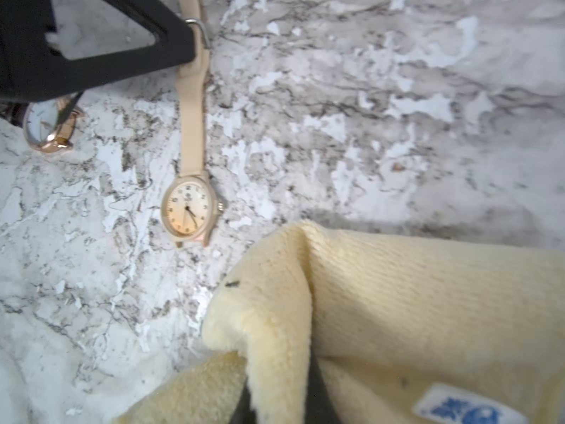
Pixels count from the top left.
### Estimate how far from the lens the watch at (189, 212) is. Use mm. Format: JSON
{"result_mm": 123}

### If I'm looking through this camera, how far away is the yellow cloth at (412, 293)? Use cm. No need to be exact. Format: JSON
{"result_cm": 8}

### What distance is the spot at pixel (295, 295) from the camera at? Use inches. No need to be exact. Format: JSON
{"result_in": 3}

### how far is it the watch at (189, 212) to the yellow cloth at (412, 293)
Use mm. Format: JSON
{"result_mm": 105}

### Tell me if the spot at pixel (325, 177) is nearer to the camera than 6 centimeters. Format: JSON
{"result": false}

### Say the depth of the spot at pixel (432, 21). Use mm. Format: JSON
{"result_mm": 109}

